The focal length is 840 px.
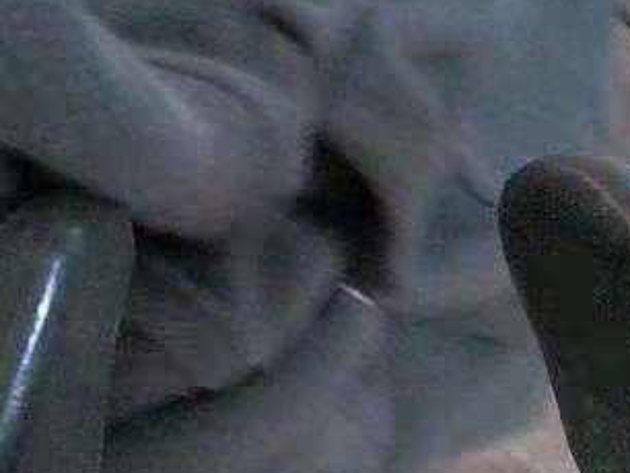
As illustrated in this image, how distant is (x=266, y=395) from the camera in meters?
0.118

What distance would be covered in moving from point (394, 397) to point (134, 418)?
0.201 ft

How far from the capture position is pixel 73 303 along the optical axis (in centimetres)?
7.2

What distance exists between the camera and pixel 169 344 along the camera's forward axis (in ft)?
0.346

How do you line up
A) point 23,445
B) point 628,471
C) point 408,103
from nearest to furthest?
point 23,445 → point 628,471 → point 408,103

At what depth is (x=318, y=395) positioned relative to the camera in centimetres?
12.6

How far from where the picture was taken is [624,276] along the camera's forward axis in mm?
80

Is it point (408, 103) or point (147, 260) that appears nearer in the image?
point (147, 260)

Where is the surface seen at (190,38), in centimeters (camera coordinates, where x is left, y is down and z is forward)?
(1.7, -2.6, 10.9)

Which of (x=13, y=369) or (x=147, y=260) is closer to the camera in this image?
(x=13, y=369)

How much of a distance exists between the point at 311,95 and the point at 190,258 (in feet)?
0.108

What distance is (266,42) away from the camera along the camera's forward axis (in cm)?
11.7

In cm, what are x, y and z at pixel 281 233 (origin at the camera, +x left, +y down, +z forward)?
(0.5, 0.0, 12.5)

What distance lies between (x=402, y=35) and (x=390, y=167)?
0.028 meters

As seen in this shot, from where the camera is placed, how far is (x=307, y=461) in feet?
0.420

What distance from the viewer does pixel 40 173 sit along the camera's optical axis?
83 millimetres

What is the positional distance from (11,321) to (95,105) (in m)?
0.025

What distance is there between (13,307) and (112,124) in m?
0.024

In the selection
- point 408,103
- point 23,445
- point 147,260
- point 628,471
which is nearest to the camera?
point 23,445

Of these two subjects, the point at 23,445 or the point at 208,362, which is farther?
the point at 208,362

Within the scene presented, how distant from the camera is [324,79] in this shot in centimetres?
12.9

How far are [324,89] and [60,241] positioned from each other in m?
0.064

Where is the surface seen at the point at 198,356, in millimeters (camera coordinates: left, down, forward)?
(15, 16, 109)
